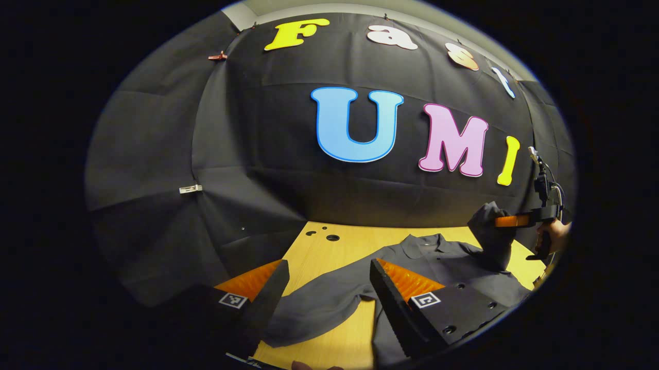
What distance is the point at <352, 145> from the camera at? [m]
0.563 metres, roughly.
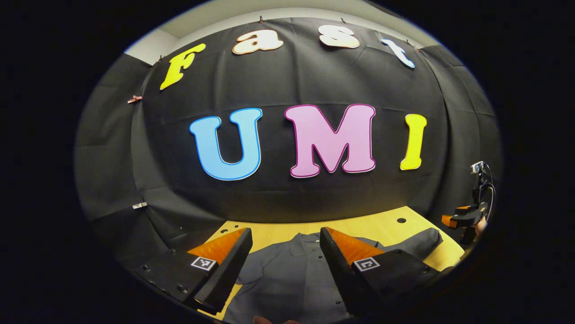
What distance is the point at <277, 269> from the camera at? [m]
0.376 metres, roughly.
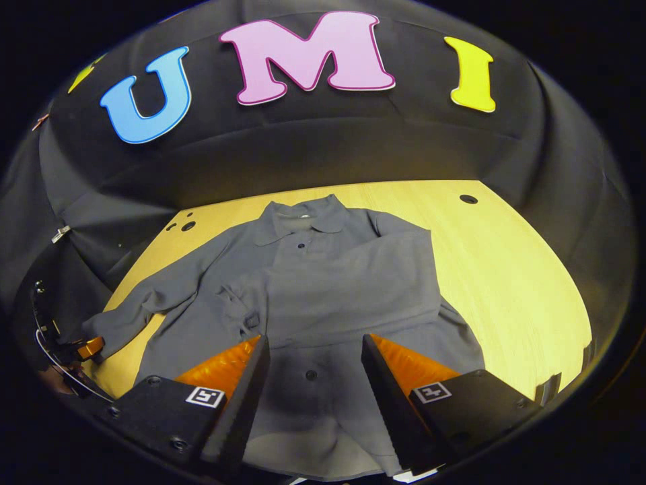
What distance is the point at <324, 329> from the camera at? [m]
0.259 metres, roughly.
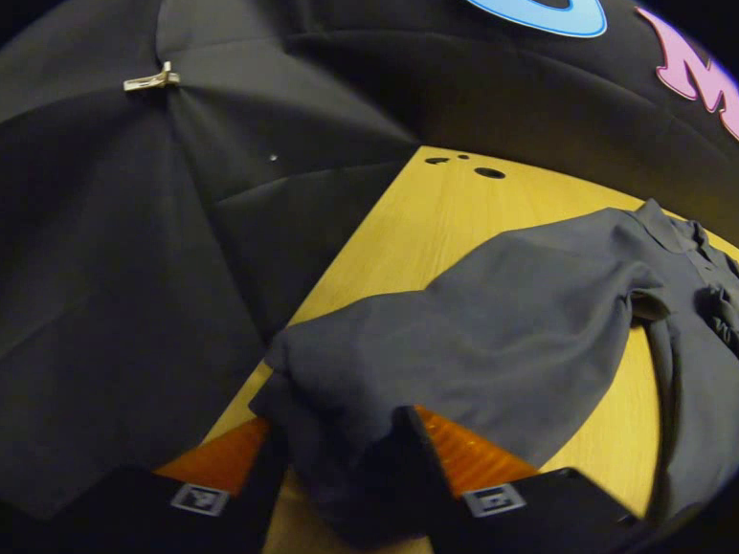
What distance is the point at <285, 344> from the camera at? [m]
0.174 metres, roughly.
